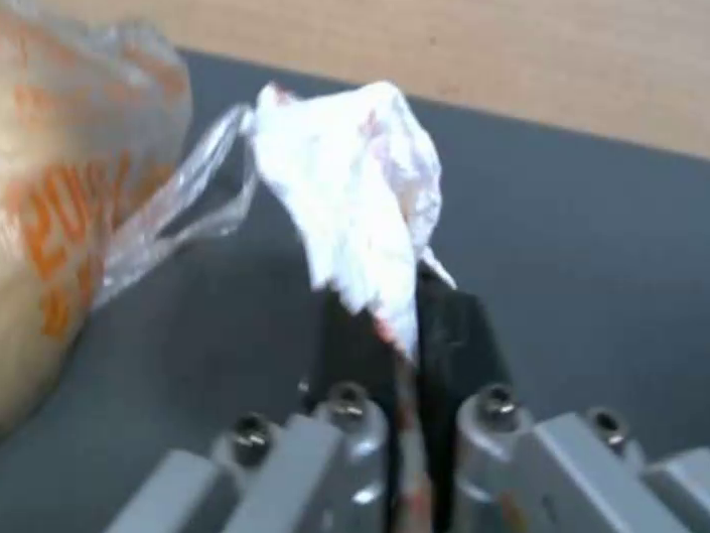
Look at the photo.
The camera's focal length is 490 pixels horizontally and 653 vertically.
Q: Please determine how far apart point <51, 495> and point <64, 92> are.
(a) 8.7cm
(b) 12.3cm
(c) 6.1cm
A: (c) 6.1cm
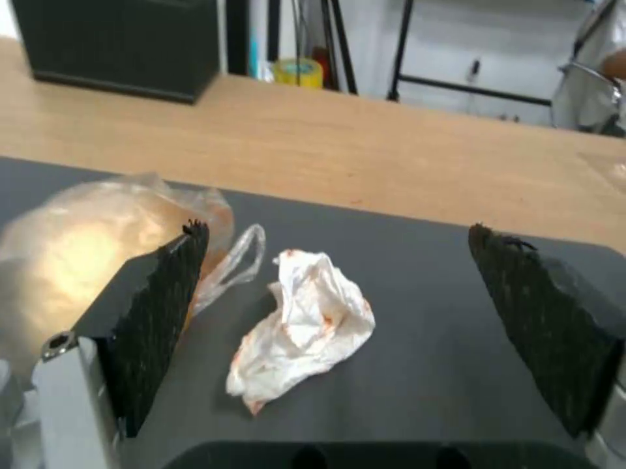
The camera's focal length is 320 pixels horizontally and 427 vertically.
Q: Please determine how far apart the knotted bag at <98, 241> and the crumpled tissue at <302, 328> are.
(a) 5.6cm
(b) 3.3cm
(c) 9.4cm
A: (c) 9.4cm
